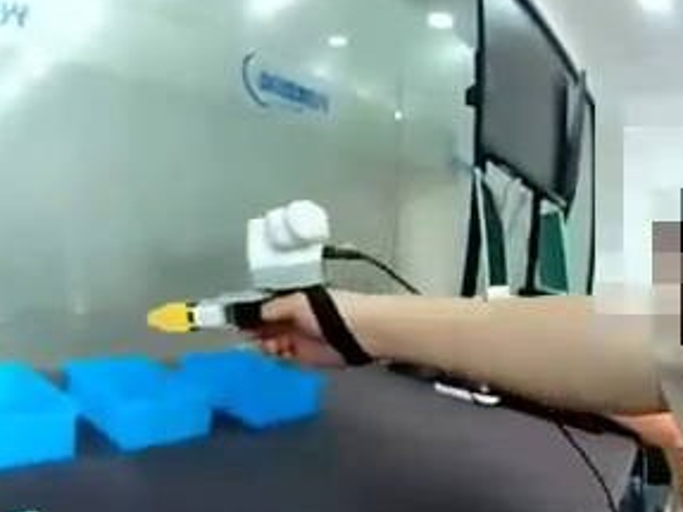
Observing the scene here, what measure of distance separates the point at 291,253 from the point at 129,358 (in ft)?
0.949

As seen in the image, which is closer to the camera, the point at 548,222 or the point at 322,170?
the point at 322,170

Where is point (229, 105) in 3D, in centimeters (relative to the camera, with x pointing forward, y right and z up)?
(87.7, -19.1, 27.6)

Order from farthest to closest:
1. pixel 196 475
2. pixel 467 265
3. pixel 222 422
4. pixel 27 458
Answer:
1. pixel 467 265
2. pixel 222 422
3. pixel 196 475
4. pixel 27 458

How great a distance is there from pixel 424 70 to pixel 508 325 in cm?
117.8

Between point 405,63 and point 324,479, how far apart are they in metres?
1.165

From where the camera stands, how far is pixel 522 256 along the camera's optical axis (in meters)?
1.466

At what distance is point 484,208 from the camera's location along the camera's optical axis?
937 mm

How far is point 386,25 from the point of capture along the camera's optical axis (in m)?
1.253

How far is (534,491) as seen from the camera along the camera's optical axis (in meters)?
0.468

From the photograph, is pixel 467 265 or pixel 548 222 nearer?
pixel 467 265

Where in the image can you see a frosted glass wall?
(89, 122)

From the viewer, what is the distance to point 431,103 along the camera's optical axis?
143.7 centimetres

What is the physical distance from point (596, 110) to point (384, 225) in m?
2.678

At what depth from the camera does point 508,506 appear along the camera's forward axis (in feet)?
1.416

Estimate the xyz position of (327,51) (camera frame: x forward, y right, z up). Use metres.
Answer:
(1.074, -0.010, 0.458)

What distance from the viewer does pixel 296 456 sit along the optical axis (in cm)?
49.7

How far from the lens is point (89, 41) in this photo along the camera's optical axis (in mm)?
655
